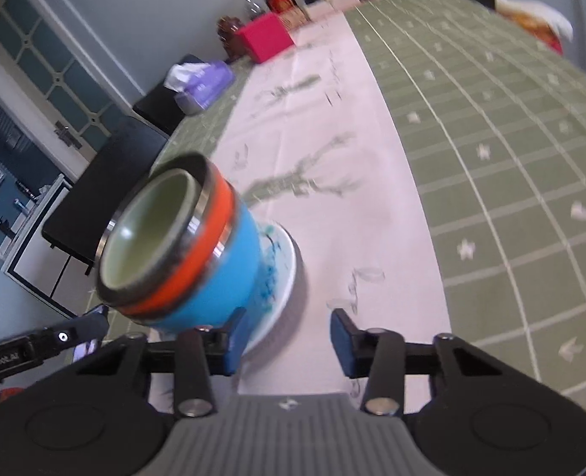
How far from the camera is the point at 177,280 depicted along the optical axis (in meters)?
0.17

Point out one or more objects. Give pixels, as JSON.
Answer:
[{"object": "pale green bowl", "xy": [145, 242]}, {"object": "white plate", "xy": [284, 268]}]

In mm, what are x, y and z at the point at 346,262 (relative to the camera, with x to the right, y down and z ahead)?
(43, 19, 252)

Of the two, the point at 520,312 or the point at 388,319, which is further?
the point at 388,319

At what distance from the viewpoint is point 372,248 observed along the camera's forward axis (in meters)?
0.25

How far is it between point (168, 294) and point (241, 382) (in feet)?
0.34

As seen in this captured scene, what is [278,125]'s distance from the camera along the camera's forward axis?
473 mm

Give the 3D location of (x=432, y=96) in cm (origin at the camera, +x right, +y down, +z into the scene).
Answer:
(17.0, -17.3, 33.5)

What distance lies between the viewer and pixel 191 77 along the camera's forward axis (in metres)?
0.75

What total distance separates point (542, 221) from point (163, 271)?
25.7 centimetres

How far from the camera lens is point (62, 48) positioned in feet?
3.73

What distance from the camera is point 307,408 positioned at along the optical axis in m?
0.06

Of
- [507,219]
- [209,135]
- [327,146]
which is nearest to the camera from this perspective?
[507,219]

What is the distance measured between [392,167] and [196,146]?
17.64 inches

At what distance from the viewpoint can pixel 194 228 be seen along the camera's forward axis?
17.3 centimetres

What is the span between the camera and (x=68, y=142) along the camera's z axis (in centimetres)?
164.9

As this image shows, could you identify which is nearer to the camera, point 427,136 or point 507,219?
point 507,219

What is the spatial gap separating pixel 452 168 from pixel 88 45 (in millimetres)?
1588
